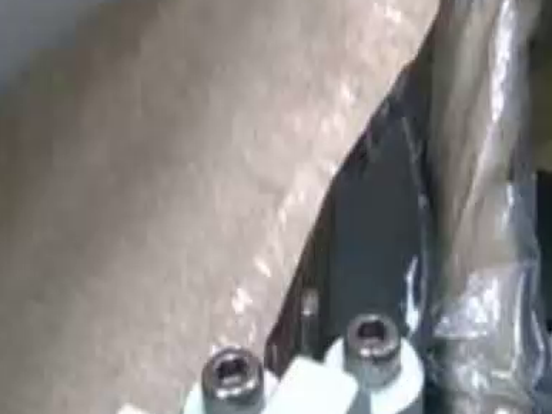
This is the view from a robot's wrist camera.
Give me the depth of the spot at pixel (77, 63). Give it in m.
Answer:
0.451 meters
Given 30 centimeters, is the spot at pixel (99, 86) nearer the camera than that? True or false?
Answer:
False
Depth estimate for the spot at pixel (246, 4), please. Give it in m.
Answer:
0.513 meters
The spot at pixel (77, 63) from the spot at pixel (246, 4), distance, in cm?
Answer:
12.8 centimeters
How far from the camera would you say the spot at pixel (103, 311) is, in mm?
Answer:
392 millimeters
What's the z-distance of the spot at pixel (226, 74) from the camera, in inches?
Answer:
19.0 inches
